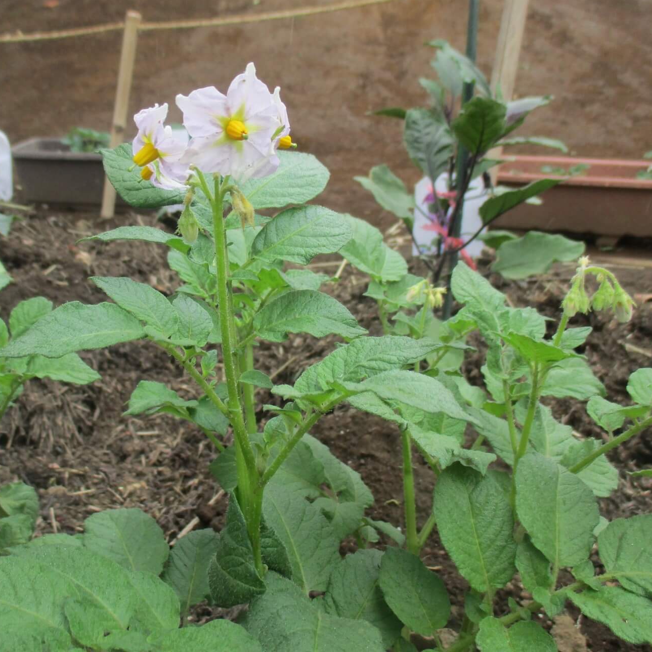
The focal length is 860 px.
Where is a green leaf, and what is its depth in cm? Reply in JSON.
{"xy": [74, 332], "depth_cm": 30.4}
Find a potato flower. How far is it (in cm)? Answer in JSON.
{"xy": [233, 128], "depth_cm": 29.5}
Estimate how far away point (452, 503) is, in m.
0.341
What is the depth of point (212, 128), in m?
0.298
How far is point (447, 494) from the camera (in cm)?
34.2
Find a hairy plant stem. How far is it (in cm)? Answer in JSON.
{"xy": [229, 366], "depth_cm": 31.8}
